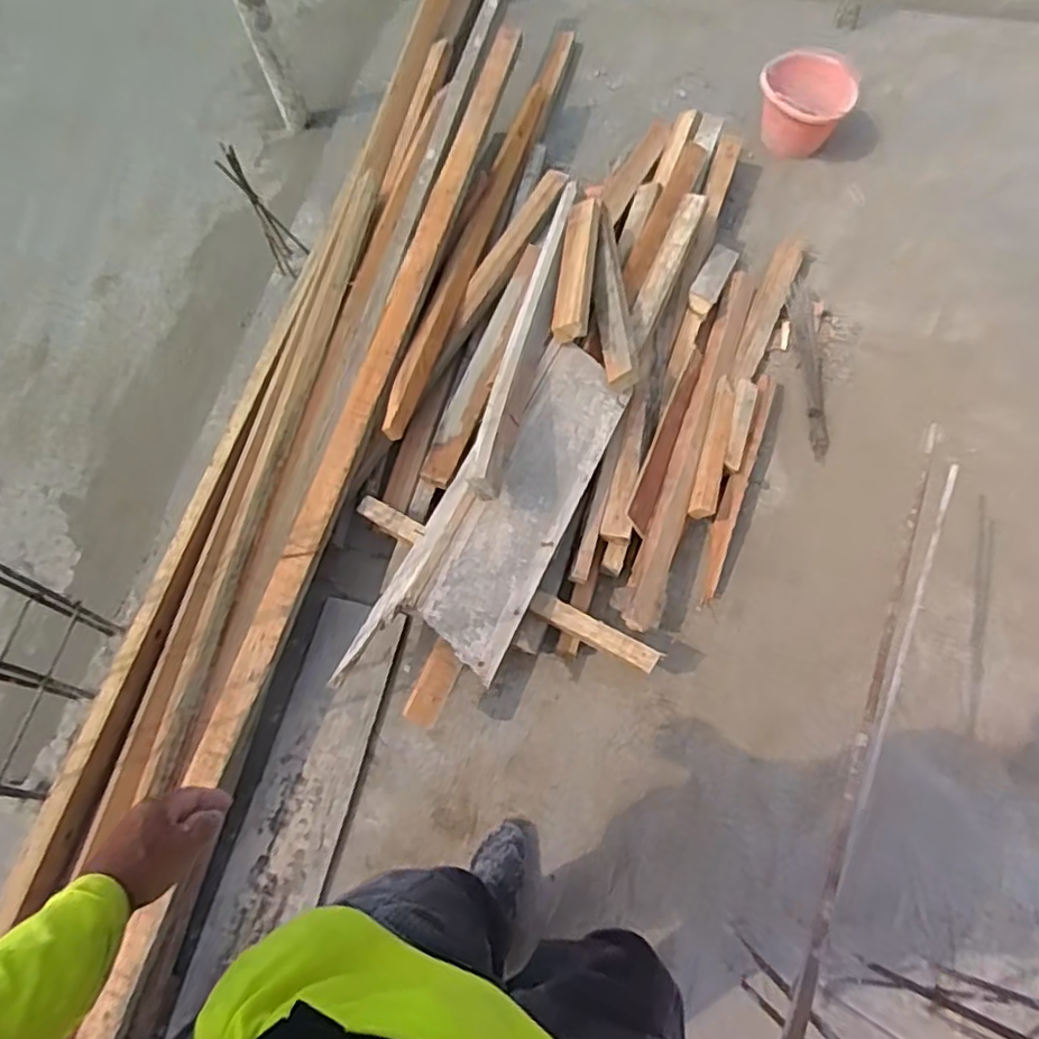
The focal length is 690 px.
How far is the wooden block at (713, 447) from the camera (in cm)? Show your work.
Edges: (725, 376), (699, 519)
Physical span ≈ 30.7 cm
Span in pixels = √((725 − 699)² + (519 − 376)²) = 145 px
Distance from the camera = focal length × physical span ÷ span in pixels = 690 × 30.7 ÷ 145 = 146.1 cm
